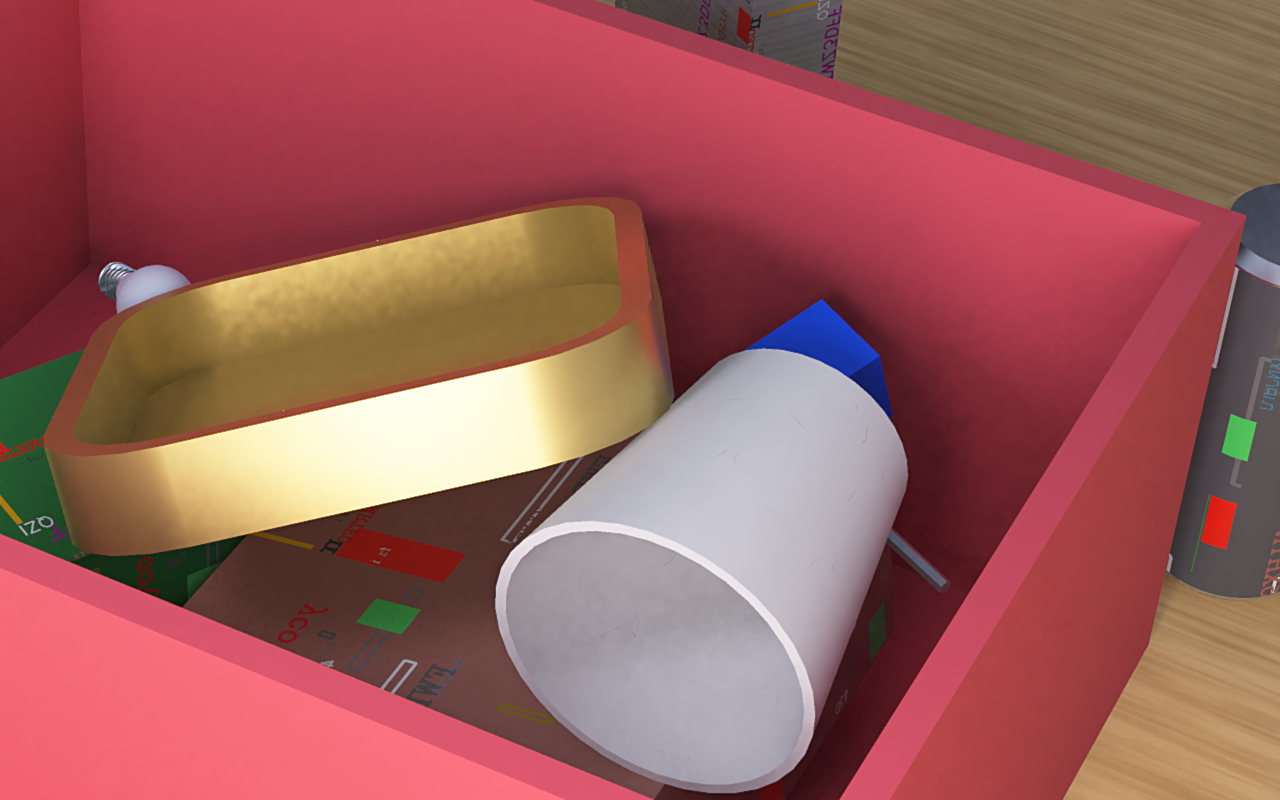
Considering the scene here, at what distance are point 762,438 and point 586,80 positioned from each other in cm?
20.7

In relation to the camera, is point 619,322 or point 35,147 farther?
point 35,147

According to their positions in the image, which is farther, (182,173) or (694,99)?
(182,173)

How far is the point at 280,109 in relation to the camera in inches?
43.46

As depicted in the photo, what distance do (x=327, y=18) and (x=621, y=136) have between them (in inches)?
4.11

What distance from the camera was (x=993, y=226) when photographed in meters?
1.00

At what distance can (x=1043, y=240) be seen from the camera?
99.5 cm

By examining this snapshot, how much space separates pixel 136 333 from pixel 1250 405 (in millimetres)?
339

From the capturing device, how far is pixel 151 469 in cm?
87.0

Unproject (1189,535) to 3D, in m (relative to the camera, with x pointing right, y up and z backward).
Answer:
(0.175, -0.043, -1.084)

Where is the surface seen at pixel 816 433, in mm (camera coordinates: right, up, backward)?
(46, -9, -877)

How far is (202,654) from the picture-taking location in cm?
80.7

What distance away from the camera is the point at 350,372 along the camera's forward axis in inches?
39.07

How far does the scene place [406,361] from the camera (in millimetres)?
990

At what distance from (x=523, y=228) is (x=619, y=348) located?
0.16 meters

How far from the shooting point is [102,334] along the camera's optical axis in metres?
1.00

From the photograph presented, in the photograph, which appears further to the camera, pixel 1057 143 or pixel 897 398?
pixel 1057 143

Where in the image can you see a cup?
(671, 631)
